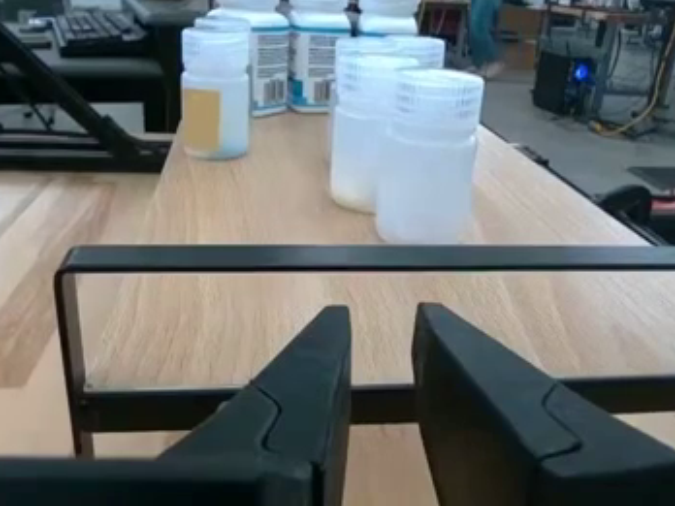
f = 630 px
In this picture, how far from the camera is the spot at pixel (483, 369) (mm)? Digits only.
79
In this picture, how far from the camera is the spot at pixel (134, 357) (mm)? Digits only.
168
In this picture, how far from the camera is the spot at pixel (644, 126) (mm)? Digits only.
3874
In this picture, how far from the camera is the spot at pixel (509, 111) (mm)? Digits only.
4084
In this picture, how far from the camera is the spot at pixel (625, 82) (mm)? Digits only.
4315
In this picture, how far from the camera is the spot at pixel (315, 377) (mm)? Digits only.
76
